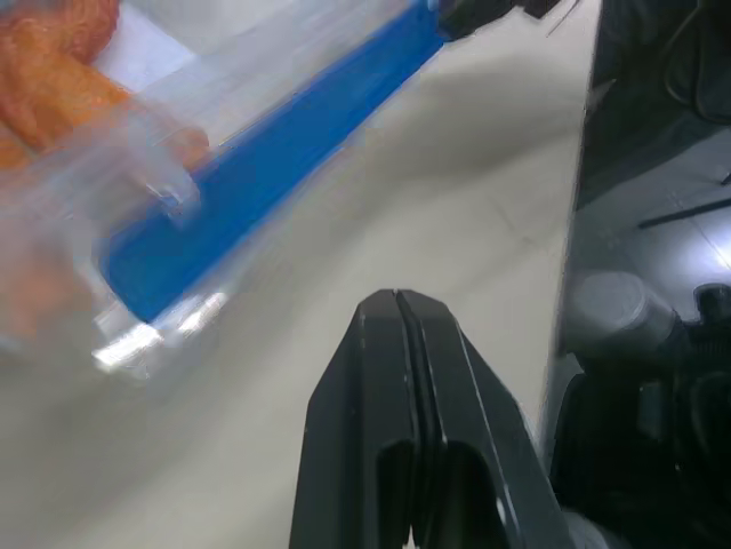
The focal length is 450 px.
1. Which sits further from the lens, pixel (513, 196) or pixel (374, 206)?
pixel (513, 196)
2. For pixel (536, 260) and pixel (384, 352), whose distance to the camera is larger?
pixel (536, 260)
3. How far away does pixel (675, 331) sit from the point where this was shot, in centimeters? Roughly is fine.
43 centimeters
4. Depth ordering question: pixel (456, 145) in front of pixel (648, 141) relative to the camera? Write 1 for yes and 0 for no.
1
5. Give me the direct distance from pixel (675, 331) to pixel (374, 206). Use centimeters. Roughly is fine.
39 centimeters
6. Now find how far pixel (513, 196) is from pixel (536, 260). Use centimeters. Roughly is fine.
4 centimeters
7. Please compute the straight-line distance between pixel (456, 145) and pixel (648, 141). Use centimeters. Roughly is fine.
80 centimeters
